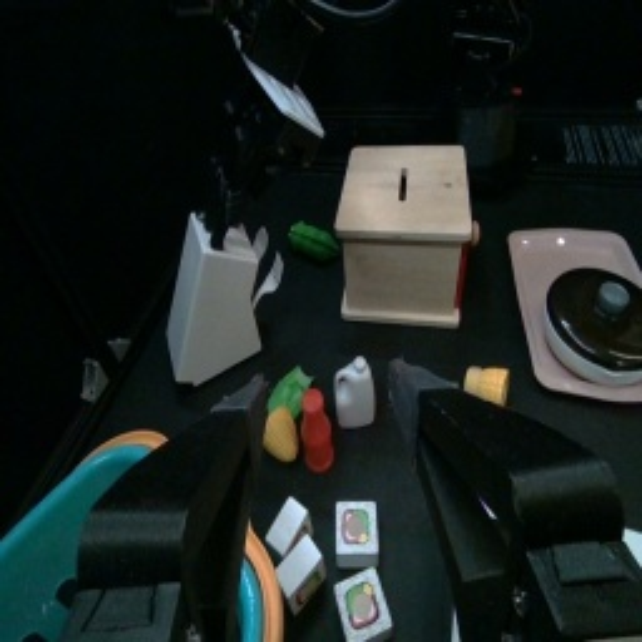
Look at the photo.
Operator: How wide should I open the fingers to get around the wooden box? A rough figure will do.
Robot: 6in
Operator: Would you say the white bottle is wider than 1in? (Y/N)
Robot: Y
